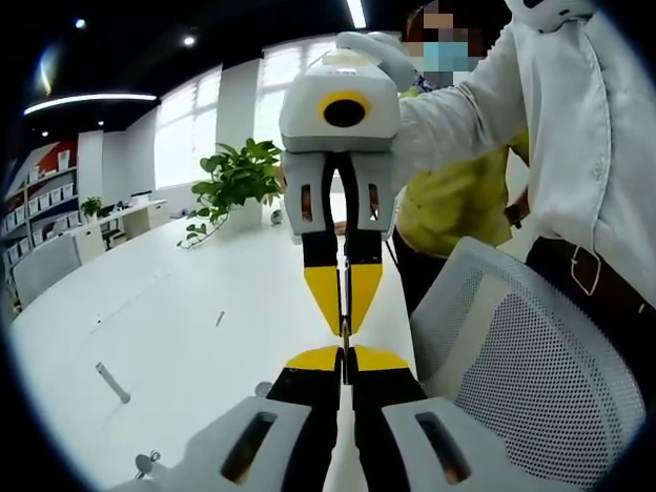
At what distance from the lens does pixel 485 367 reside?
0.17 meters

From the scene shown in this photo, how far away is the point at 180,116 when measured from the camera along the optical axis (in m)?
2.57

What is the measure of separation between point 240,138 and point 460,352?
293.4 cm

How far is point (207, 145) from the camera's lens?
2.62 metres

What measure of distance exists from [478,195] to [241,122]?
276.6 centimetres

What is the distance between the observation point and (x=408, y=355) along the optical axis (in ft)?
0.83

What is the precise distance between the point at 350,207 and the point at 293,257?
1.456ft

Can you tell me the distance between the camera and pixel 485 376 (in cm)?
16.0

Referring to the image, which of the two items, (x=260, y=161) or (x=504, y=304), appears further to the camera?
(x=260, y=161)

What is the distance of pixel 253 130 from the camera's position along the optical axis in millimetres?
2336

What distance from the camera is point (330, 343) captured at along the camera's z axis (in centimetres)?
28.7

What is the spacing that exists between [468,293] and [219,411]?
33.1 centimetres

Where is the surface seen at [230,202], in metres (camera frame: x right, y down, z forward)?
(-0.350, -0.156, 0.733)

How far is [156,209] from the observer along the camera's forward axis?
7.858 ft

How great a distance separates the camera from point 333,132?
12.2 cm

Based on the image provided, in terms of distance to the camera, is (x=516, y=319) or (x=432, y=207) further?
(x=432, y=207)

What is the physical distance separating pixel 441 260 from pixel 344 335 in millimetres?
560

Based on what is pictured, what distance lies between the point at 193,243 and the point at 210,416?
0.65 m

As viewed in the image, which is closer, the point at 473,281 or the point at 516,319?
the point at 516,319

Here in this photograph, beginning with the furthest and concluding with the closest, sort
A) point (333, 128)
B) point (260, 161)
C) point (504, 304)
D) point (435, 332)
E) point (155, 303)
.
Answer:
point (260, 161), point (155, 303), point (435, 332), point (504, 304), point (333, 128)

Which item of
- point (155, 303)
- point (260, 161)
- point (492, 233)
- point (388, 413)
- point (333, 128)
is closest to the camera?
point (388, 413)

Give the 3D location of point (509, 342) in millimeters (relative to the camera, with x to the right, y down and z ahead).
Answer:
(182, 98, 153)

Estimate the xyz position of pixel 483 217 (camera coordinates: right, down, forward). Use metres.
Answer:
(0.432, -0.083, 0.509)
